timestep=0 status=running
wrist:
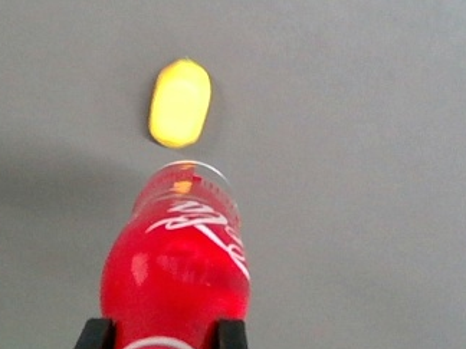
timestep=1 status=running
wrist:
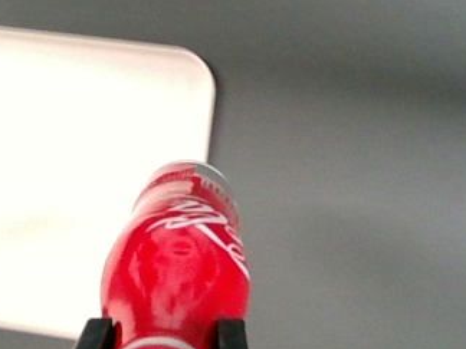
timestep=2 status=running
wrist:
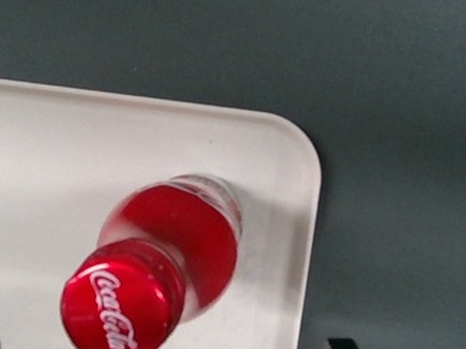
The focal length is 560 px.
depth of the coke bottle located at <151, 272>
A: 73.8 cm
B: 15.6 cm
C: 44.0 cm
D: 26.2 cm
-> B
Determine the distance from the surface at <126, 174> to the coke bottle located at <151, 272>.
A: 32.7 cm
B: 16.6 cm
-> B
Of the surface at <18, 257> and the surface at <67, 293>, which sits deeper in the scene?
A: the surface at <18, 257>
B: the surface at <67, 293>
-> A
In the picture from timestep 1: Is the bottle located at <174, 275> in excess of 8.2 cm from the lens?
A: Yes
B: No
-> A
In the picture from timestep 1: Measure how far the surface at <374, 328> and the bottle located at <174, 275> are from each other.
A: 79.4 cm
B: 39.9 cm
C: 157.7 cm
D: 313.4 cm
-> B
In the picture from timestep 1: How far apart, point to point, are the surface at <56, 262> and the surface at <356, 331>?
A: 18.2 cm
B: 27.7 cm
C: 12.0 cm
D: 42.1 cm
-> B
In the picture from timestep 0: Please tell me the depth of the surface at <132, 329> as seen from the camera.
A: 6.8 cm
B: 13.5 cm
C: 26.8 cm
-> B
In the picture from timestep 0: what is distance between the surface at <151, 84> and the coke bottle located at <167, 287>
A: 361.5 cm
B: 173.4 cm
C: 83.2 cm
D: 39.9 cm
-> D
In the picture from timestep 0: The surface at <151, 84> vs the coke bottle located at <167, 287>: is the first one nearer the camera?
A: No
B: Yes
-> A
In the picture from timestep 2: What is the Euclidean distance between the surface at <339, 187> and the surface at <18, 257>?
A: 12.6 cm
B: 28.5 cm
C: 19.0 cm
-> C
